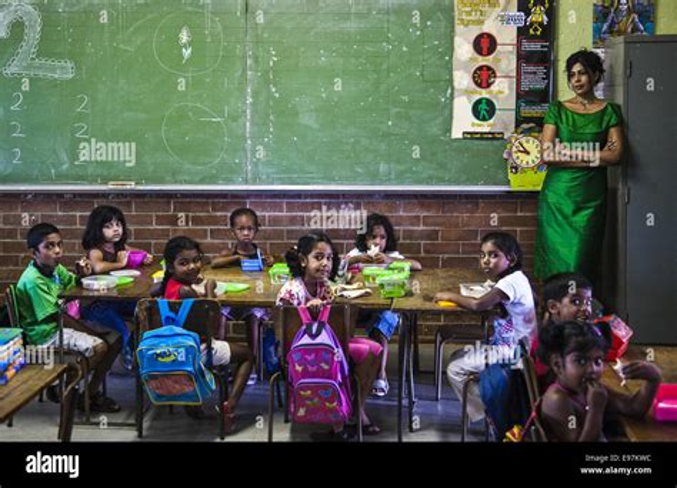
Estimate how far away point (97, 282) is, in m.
5.150
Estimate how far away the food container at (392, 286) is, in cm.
498.8
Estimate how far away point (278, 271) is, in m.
5.387
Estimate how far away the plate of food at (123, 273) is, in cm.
552.7
